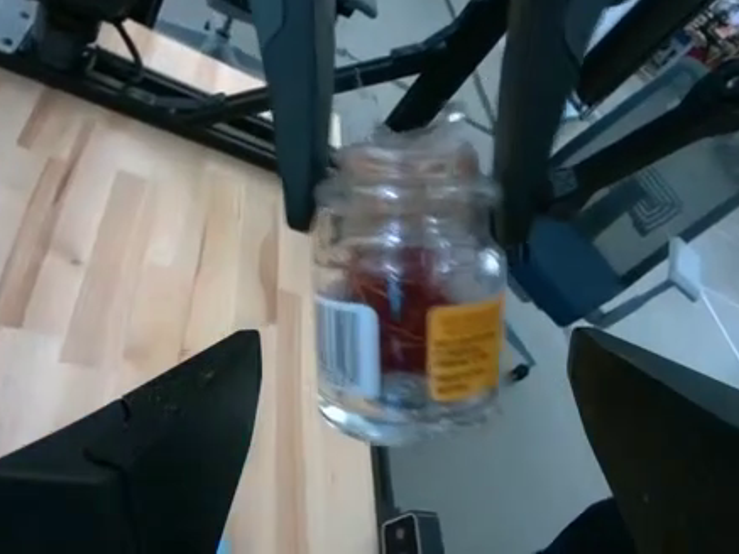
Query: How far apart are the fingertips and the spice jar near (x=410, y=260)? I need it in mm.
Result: 19
